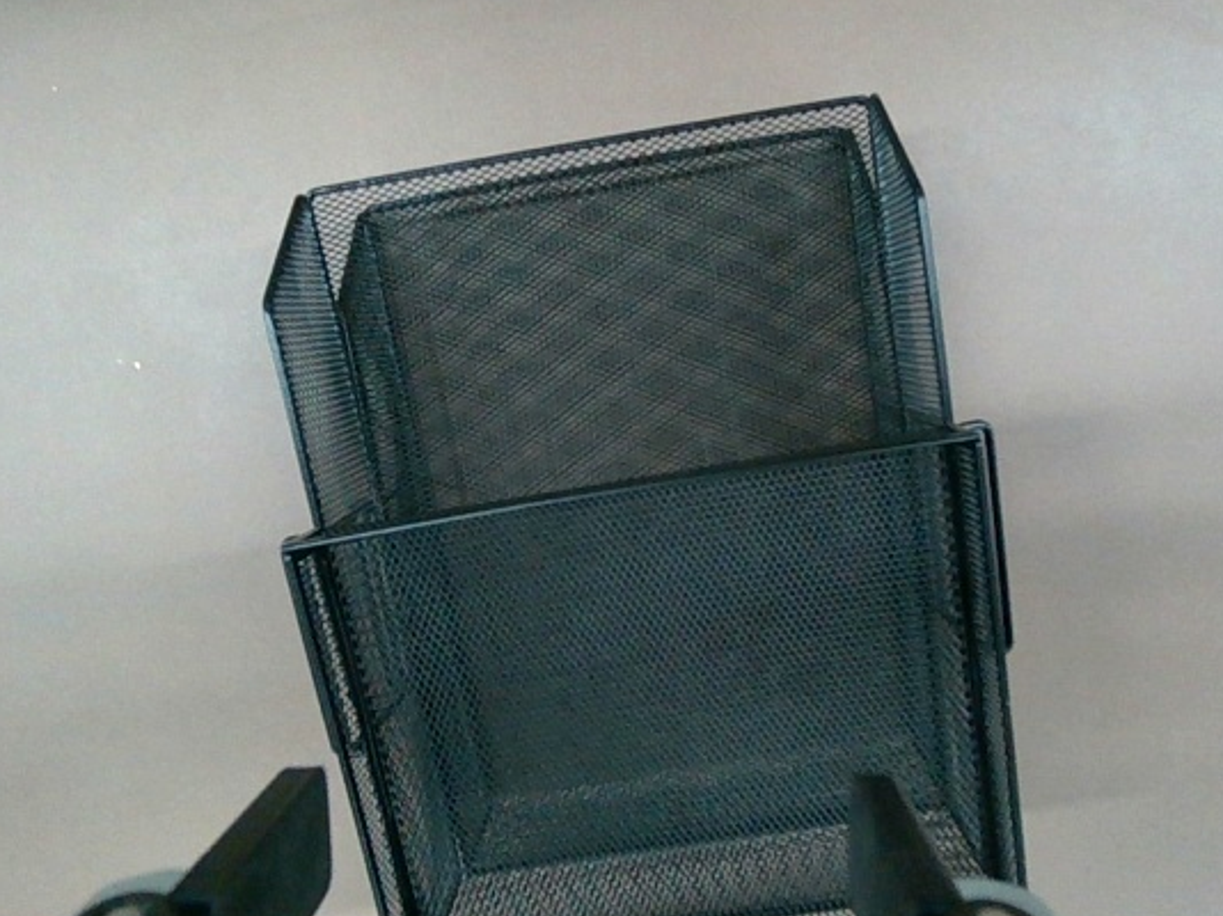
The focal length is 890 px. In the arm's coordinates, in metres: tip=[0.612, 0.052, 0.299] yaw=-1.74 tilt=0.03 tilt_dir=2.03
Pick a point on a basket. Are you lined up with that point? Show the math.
Basket: at (541, 669)
Where the gripper would land: (643, 511)
Gap right in the picture ≈ -0.055 m
Gap up in the picture ≈ -0.084 m
Picture right, in the arm's axes = (cos(yaw), sin(yaw)) = (cos(-1.74), sin(-1.74)) = (-0.168, -0.986)
Picture up, in the arm's axes = (-sin(yaw), cos(yaw)) = (0.986, -0.168)
Move = gap right × picture right + gap up × picture up = -0.055 × (-0.168, -0.986) + (-0.084) × (0.986, -0.168) = (-0.074, 0.068) m
New position = tip + move = (0.612, 0.052) + (-0.074, 0.068) = (0.538, 0.120) m
Distance to move = √((-0.074)² + 0.068²) = 0.100 m
Lined up (within 0.02 m)? 0.100 ≥ 0.02, so no
